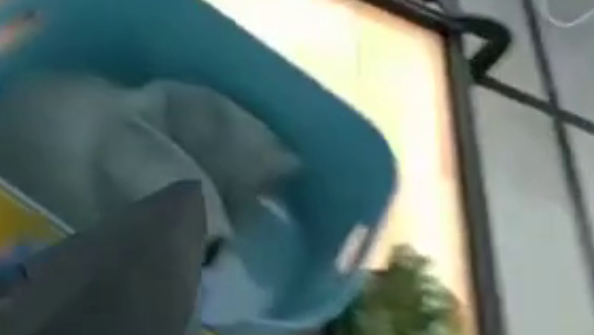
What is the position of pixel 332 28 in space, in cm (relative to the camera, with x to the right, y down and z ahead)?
(4.0, -15.6, 75.2)

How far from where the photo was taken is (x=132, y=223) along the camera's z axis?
0.289ft

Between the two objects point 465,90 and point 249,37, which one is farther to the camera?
point 465,90

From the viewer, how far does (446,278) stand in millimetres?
618

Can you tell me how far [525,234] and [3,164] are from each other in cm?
198.1

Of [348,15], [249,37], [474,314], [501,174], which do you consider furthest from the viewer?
[501,174]

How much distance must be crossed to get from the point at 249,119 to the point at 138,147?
92mm

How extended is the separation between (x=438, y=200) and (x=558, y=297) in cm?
159.7

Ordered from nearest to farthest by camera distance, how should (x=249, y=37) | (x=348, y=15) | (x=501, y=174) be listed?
(x=249, y=37) < (x=348, y=15) < (x=501, y=174)

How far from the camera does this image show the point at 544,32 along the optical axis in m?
3.071

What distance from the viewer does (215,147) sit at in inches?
18.42

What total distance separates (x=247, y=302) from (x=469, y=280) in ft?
0.753

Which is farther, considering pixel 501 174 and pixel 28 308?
pixel 501 174

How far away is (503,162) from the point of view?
2.334 meters

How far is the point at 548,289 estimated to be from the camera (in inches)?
81.68

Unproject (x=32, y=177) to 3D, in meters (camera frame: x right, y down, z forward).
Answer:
(-0.155, 0.004, 0.419)

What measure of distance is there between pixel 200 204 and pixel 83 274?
35 mm

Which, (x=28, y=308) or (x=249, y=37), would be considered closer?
(x=28, y=308)

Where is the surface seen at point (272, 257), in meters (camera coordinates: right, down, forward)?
(-0.017, 0.068, 0.542)

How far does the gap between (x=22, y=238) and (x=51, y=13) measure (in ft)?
0.494

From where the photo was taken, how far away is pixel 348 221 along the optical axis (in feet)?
1.730

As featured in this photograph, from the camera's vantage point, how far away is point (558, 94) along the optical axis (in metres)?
2.820

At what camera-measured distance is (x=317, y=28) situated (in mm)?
741
